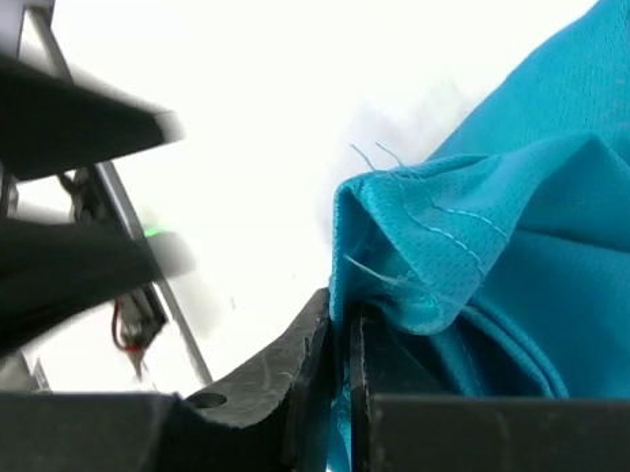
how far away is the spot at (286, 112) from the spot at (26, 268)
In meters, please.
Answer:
approx. 0.191 meters
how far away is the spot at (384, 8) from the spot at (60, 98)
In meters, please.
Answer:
approx. 0.145 meters
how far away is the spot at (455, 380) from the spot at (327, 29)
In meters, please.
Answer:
approx. 0.213 meters
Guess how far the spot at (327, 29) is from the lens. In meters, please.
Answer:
approx. 0.280 meters
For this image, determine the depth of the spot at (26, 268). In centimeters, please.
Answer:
approx. 15.8 centimeters
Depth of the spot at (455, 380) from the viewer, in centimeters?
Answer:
approx. 12.4 centimeters
